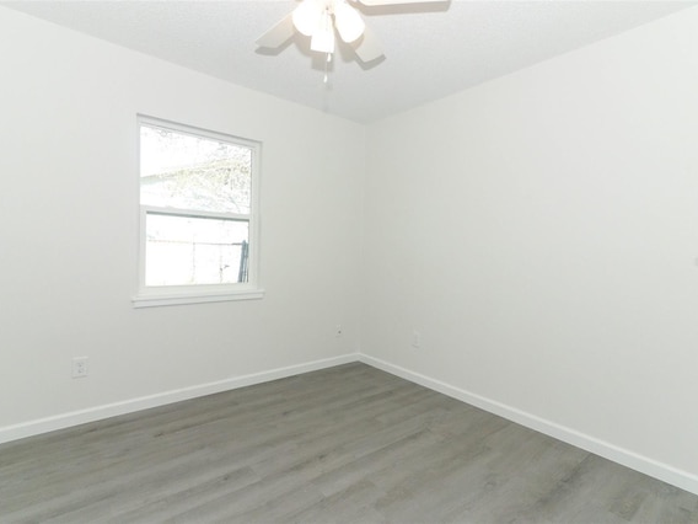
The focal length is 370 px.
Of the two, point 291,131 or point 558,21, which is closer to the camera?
point 558,21

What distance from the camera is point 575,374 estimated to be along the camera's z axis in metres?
2.51

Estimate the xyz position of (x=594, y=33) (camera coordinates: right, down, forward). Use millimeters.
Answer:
(1507, -1403, 2320)

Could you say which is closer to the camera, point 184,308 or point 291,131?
point 184,308

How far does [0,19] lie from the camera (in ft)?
7.20

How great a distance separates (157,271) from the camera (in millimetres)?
2926

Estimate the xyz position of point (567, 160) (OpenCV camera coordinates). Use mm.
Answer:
(1469, -684, 2541)

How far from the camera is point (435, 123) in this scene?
3.40 meters

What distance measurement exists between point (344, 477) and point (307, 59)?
276cm

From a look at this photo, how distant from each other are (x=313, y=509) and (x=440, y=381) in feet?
6.04

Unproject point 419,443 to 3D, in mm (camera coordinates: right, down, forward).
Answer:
(458, 1178, 2438)

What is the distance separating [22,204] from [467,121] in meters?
3.23

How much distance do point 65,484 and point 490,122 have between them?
358 cm

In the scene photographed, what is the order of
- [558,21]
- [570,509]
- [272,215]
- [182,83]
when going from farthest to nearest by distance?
[272,215] > [182,83] > [558,21] > [570,509]

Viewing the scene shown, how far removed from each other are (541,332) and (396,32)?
7.34 ft

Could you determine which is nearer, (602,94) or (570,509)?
(570,509)

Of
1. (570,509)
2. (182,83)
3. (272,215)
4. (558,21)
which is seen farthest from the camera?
(272,215)

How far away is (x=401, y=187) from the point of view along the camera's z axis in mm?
3738

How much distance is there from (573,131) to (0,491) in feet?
12.6

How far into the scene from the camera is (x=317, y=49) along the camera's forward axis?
1.88m

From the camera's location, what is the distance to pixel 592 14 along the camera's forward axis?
2135mm

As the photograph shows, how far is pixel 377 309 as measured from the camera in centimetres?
401

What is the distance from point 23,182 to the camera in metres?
2.30
